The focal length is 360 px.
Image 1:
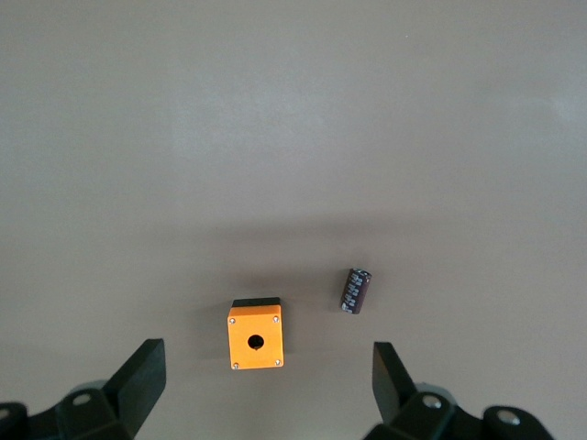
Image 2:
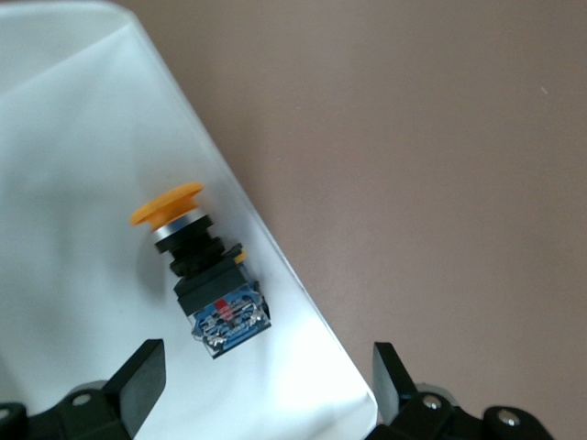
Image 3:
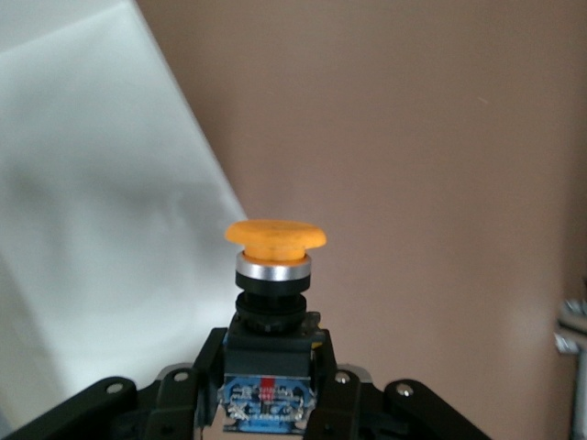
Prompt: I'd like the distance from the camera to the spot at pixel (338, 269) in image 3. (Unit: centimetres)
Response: 47.5 cm

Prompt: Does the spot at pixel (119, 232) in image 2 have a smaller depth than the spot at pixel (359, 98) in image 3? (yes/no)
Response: Yes

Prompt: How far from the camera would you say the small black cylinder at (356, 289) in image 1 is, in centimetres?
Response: 51.4 cm

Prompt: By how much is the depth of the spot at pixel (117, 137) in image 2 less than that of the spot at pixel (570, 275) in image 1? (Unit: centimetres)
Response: 33.1 cm

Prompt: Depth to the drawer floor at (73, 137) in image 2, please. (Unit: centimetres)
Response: 21.8 cm

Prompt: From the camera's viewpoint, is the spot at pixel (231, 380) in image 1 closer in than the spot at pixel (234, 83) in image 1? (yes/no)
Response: No

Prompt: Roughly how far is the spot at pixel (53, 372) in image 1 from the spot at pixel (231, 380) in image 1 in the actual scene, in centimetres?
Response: 26.8 cm

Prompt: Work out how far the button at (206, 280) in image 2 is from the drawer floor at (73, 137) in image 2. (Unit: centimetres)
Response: 12.8 cm

